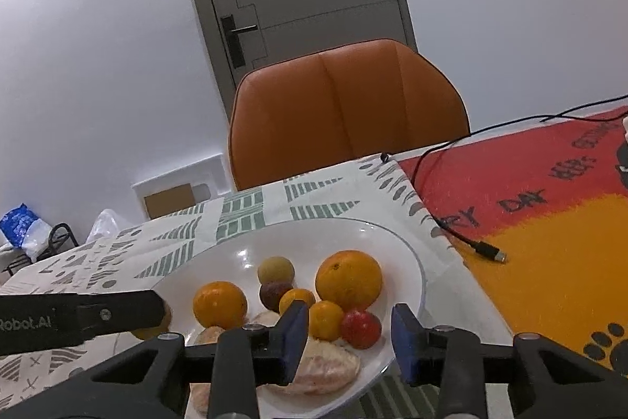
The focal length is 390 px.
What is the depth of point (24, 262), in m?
1.530
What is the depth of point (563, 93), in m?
0.802
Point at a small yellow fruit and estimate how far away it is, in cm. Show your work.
Location: (323, 316)
Endpoints: (321, 339), (328, 301)
Apparent size = √((328 - 321)² + (339 - 301)²) = 39 px
Actual size ≈ 2.3 cm
Depth = focal length · actual size / apparent size = 390 · 2.3 / 39 = 23.0 cm
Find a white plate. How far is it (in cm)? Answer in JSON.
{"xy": [306, 243], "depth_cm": 30.8}
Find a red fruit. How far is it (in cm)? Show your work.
Location: (358, 328)
Endpoints: (342, 320), (379, 338)
Apparent size = √((379 - 342)² + (338 - 320)²) = 41 px
Actual size ≈ 2.4 cm
Depth = focal length · actual size / apparent size = 390 · 2.4 / 41 = 22.8 cm
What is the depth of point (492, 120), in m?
1.204
